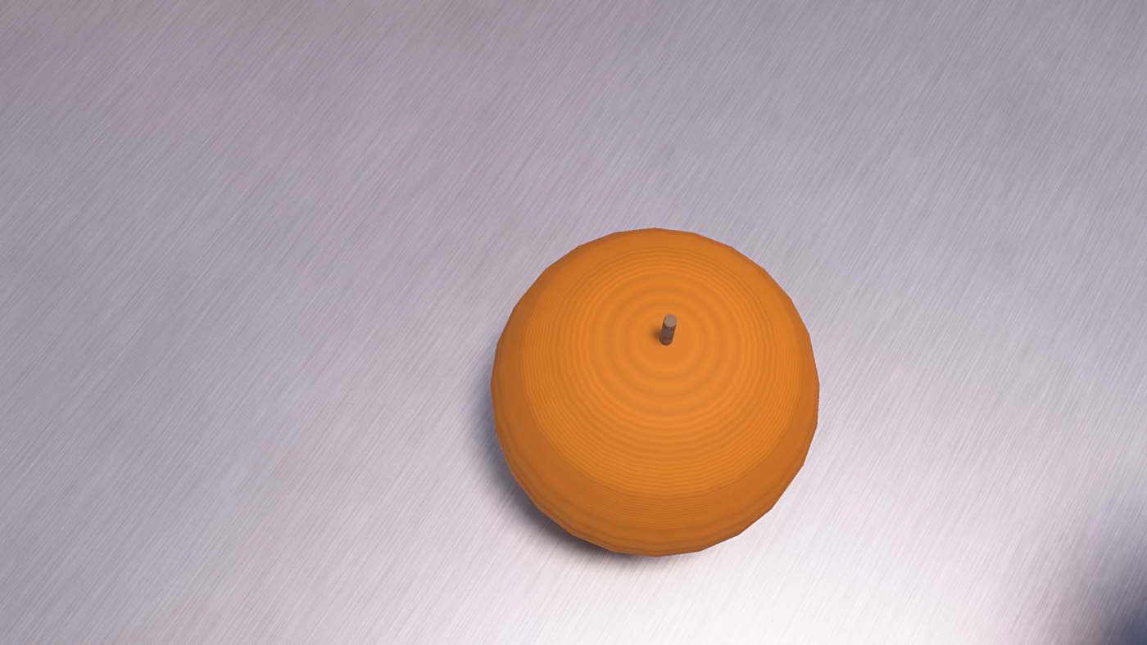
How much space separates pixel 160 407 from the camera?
297mm

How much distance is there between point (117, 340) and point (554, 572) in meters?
0.120

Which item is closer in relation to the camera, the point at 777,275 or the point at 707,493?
the point at 707,493

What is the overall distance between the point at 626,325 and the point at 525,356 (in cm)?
2.2

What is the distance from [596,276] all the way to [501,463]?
67 mm

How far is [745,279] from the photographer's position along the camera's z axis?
248mm

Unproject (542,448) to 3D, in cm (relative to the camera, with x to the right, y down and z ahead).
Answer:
(-0.6, 2.5, 24.3)

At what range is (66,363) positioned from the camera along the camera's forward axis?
0.987 ft

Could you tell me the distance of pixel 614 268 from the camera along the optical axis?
0.246 metres

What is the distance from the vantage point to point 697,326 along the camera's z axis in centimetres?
23.8

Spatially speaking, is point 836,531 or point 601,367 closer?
point 601,367

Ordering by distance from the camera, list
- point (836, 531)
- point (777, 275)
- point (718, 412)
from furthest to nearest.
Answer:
point (777, 275), point (836, 531), point (718, 412)

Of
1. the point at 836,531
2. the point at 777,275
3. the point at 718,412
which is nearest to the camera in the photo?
the point at 718,412

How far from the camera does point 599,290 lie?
24.4 cm

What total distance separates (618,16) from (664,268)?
118 mm

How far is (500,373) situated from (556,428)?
0.020 meters

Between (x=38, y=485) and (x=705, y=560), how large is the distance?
15.6cm

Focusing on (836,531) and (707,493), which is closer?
(707,493)

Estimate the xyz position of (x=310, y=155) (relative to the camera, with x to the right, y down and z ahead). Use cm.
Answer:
(-6.8, -4.3, 32.2)

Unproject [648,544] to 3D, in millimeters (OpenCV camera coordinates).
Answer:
(15, 44, 249)

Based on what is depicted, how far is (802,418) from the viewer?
0.247 meters

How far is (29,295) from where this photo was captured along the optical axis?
12.09 inches

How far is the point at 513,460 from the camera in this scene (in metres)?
0.254
